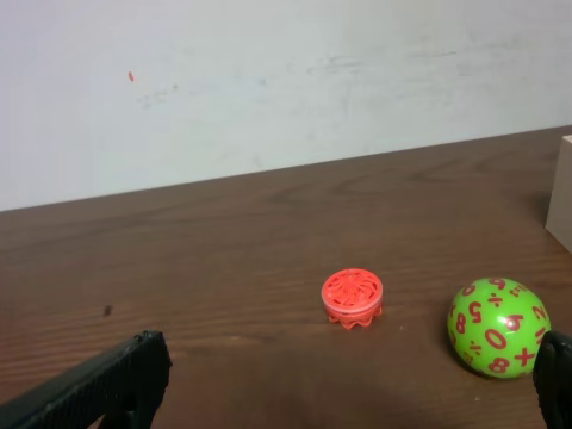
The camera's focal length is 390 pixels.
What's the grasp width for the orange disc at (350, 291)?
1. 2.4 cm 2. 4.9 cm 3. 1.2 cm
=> 2
